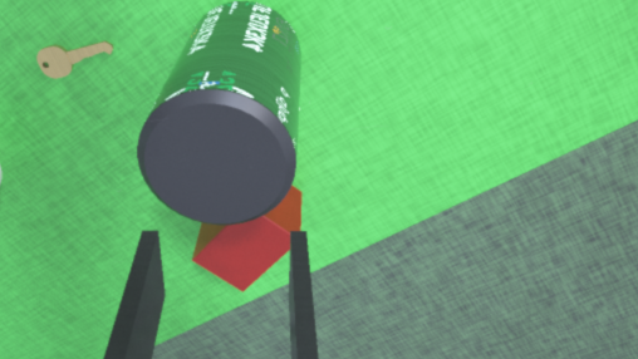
Prompt: how much further forward from fingertips to the key at (x=68, y=58)
A) 6.6 centimetres
B) 21.4 centimetres
C) 3.7 centimetres
D) 11.9 centimetres
Response: B) 21.4 centimetres

Prompt: What's the horizontal offset of the key at (x=68, y=58) from the tool tip in this view?
A) right: 10.8 centimetres
B) left: 10.8 centimetres
Response: B) left: 10.8 centimetres

Prompt: Please report the left/right offset of the point at (x=209, y=116) from the gripper.
Response: Left: 1.2 centimetres.

Prompt: Which is in closer range of the fingertips, the block at (x=249, y=244) or the can at (x=226, y=118)?
A) the can
B) the block
Response: A) the can

